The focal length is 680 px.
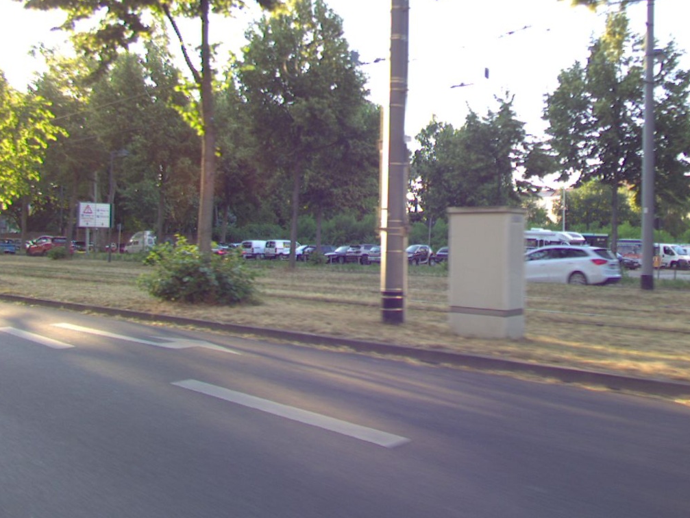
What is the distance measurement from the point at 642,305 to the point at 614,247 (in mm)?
6855

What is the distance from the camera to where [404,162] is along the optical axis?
33.0 ft

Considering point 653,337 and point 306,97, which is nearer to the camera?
point 653,337

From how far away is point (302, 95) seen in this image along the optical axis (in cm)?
2573

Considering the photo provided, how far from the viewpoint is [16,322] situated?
41.1 ft

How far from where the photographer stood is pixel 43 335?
10919mm

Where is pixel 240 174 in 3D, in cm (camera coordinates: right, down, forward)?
(-691, -553, 4661)

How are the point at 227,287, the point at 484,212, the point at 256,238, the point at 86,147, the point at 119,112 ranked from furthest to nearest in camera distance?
1. the point at 256,238
2. the point at 86,147
3. the point at 119,112
4. the point at 227,287
5. the point at 484,212

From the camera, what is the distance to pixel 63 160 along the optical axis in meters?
42.0

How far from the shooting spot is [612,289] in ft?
63.7

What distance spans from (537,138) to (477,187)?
8.48ft

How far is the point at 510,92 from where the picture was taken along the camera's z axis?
69.0ft

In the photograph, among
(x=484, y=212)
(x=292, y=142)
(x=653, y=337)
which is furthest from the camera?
(x=292, y=142)

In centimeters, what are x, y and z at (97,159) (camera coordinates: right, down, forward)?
(-1449, -578, 4178)

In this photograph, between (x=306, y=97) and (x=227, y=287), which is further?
(x=306, y=97)

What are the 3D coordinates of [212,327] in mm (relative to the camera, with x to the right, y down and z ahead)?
(-1989, 1011, 10782)

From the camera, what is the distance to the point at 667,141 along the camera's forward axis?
28.0 meters

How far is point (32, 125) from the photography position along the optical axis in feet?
64.5

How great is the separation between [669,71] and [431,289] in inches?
614

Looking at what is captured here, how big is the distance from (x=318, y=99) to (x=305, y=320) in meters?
16.0

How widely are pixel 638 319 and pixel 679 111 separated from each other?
1850 cm

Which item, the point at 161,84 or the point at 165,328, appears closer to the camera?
the point at 165,328

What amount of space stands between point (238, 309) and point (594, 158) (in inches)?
892
